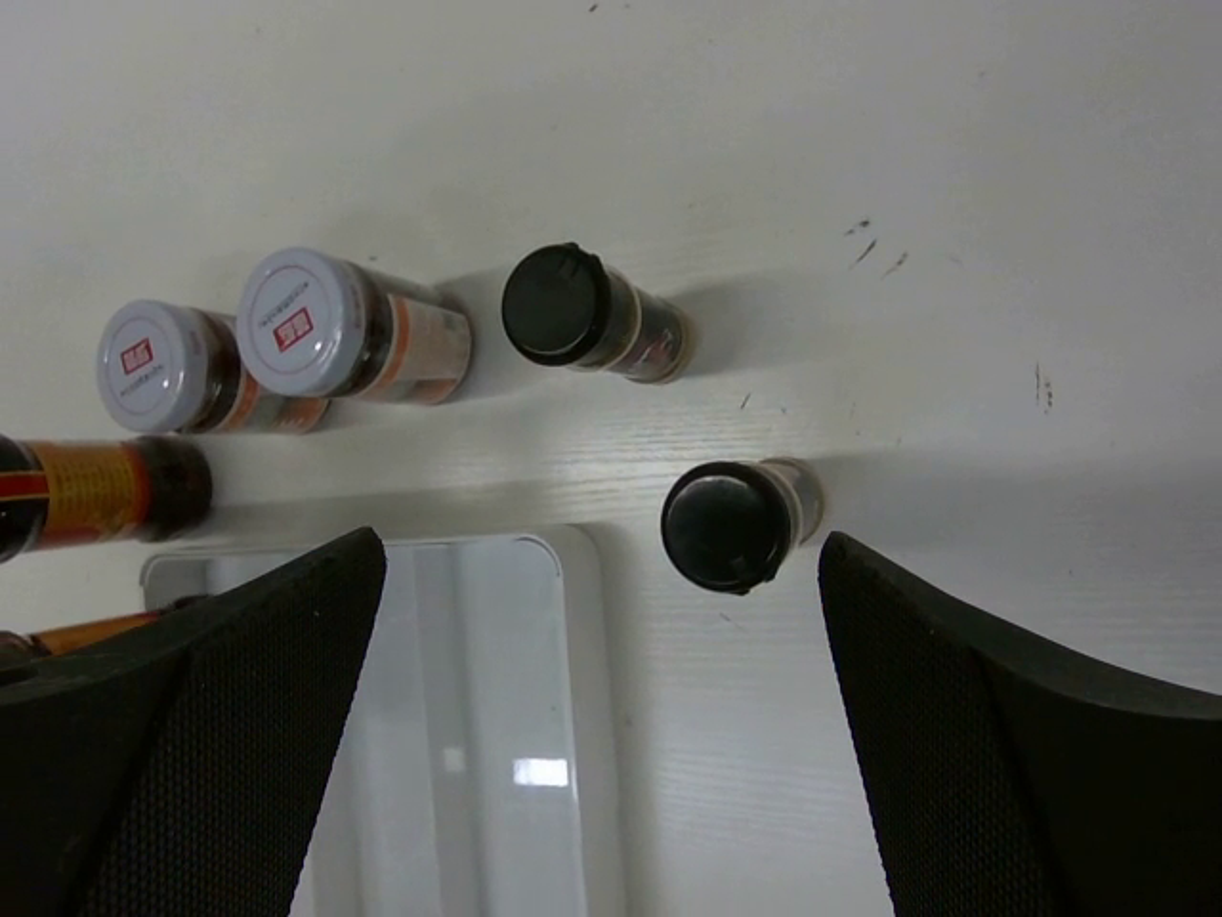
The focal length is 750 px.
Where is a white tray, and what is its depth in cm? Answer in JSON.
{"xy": [468, 807], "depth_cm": 38.2}
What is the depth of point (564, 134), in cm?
36.4
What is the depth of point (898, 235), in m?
0.308
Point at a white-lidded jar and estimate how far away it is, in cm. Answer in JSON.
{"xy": [172, 377], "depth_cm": 33.2}
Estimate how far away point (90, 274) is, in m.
0.493
